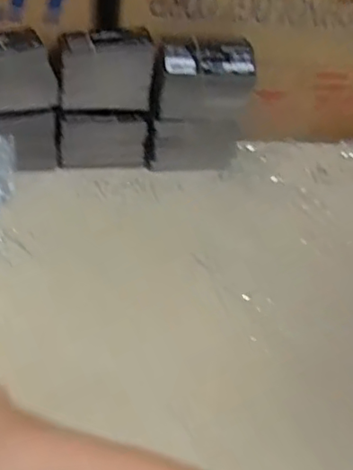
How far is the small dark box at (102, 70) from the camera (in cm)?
68.6
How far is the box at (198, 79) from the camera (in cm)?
69.3
